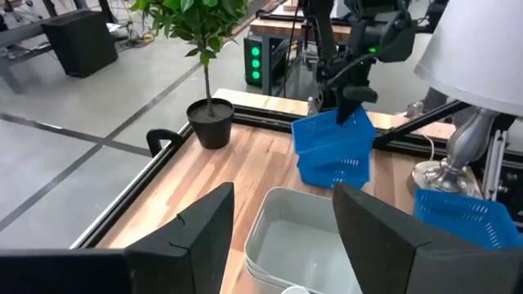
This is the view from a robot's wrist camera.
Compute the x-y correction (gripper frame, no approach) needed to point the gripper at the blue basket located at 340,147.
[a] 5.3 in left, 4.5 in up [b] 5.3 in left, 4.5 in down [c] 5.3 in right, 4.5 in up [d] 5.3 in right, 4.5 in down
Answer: d
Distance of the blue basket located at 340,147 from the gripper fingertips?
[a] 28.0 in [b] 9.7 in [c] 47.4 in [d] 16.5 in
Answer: d
